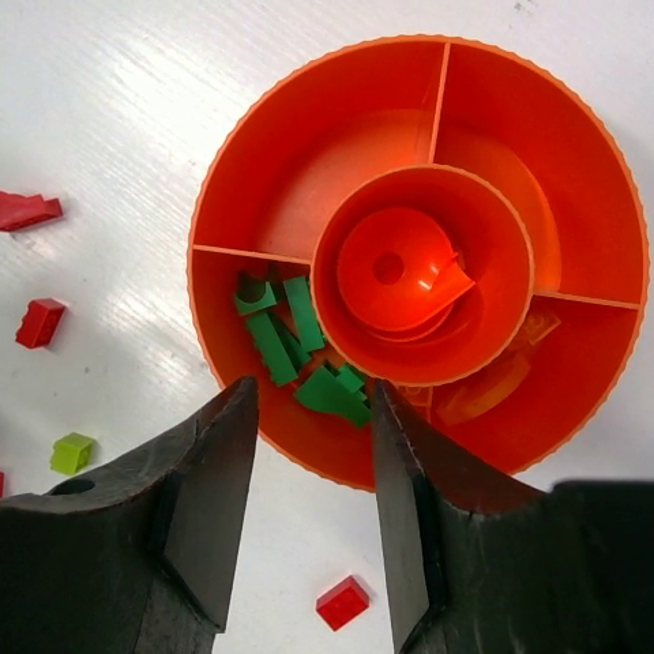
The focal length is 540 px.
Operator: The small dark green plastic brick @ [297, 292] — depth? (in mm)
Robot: Approximately 225 mm
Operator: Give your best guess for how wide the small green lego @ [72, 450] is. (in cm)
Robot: Approximately 1.9 cm
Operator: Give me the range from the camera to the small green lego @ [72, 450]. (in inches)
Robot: Approximately 10.7 in
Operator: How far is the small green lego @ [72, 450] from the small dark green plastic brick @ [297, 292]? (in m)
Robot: Approximately 0.149 m
